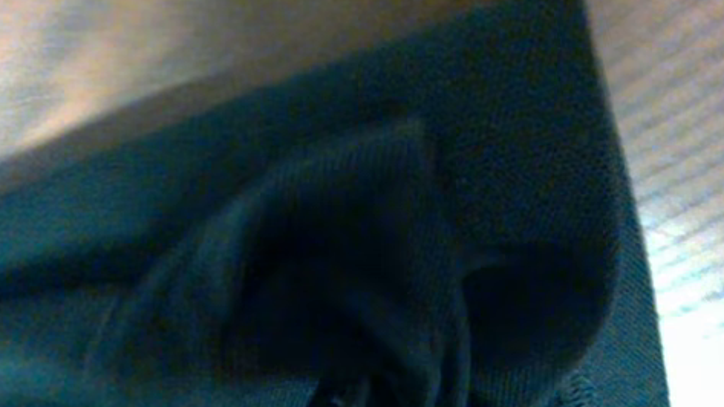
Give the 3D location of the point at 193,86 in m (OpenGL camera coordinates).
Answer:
(-0.033, 0.023, -0.097)

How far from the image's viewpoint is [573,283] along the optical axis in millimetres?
97

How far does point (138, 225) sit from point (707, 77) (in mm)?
113

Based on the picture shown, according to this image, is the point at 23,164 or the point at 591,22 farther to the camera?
the point at 23,164

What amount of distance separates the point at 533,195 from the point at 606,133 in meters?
0.02

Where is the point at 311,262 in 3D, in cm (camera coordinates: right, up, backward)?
(-1.1, -1.3, -10.5)

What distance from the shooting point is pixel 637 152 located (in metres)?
0.09

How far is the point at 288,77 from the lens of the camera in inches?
3.67

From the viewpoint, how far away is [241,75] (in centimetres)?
9.5

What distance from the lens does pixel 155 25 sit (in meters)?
0.09

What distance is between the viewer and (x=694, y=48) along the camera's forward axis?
8.0 cm

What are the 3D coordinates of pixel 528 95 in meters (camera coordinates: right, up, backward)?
(0.029, 0.019, -0.088)

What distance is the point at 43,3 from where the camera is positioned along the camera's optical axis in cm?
9.6

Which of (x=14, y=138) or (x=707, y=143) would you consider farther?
(x=14, y=138)

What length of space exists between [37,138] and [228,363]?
0.215ft

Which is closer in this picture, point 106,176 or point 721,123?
point 721,123

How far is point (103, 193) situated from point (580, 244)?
100 millimetres

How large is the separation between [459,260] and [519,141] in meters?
0.03

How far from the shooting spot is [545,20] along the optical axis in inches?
3.28

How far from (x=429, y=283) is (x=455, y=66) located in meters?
0.04

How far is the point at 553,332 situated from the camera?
0.10m
